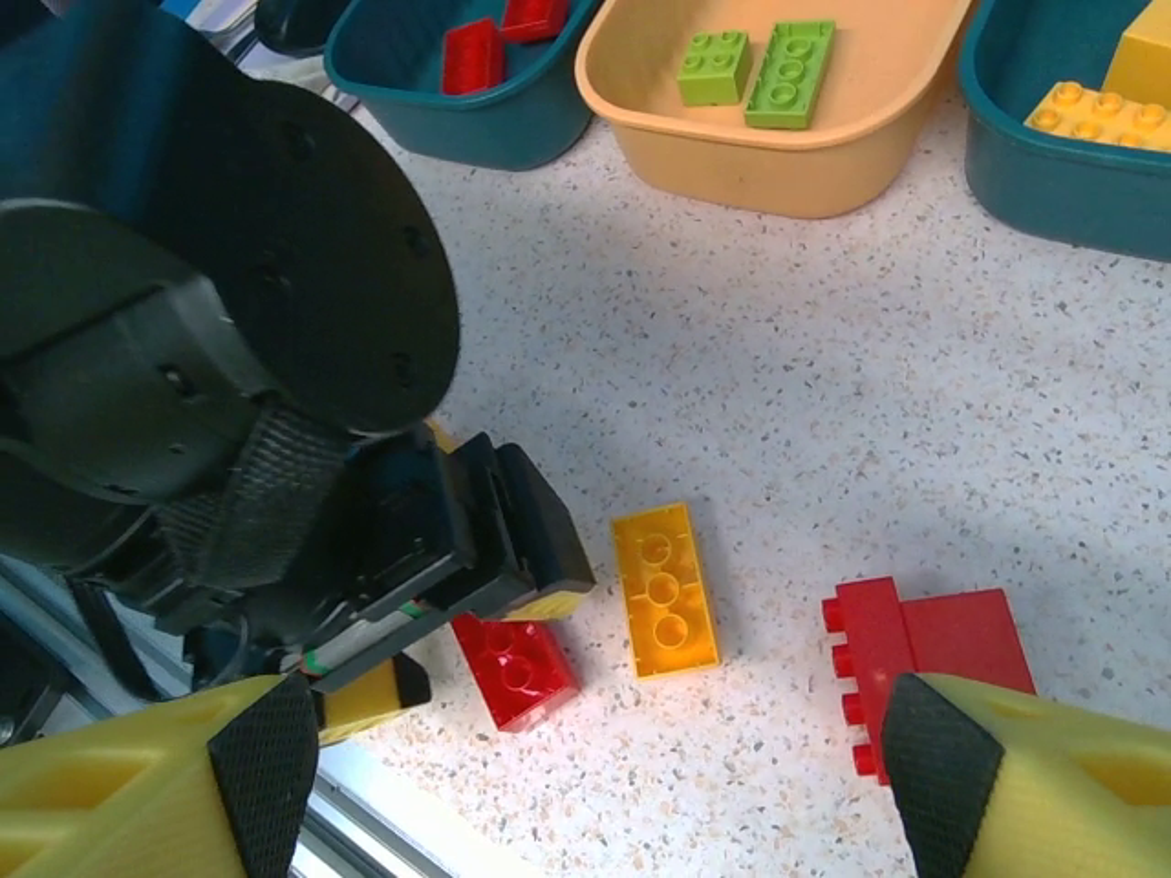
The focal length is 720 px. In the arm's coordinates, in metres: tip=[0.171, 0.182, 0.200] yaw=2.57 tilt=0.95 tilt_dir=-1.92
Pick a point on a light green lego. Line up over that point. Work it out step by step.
Light green lego: at (782, 101)
Going straight down, the gripper lands at: (756, 764)
Error right in the picture ≈ 0.047 m
Error up in the picture ≈ 0.300 m
Picture right, in the arm's axes = (cos(yaw), sin(yaw)) = (cos(2.57), sin(2.57)) = (-0.841, 0.541)
Picture up, in the arm's axes = (-sin(yaw), cos(yaw)) = (-0.541, -0.841)
Move = error right × picture right + error up × picture up = 0.047 × (-0.841, 0.541) + 0.300 × (-0.541, -0.841) = (-0.202, -0.227) m
New position = tip + move = (0.171, 0.182) + (-0.202, -0.227) = (-0.031, -0.045) m
Length of the move = √((-0.202)² + (-0.227)²) = 0.304 m
Already lined up (within 0.02 m)? 0.304 ≥ 0.02, so no
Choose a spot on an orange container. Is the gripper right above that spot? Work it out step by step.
Orange container: at (891, 53)
Going straight down, the gripper lands at: (756, 764)
Error right in the picture ≈ 0.105 m
Error up in the picture ≈ 0.329 m
Picture right, in the arm's axes = (cos(yaw), sin(yaw)) = (cos(2.57), sin(2.57)) = (-0.841, 0.541)
Picture up, in the arm's axes = (-sin(yaw), cos(yaw)) = (-0.541, -0.841)
Move = error right × picture right + error up × picture up = 0.105 × (-0.841, 0.541) + 0.329 × (-0.541, -0.841) = (-0.266, -0.220) m
New position = tip + move = (0.171, 0.182) + (-0.266, -0.220) = (-0.095, -0.038) m
Length of the move = √((-0.266)² + (-0.220)²) = 0.345 m
Lined up (within 0.02 m)? 0.345 ≥ 0.02, so no
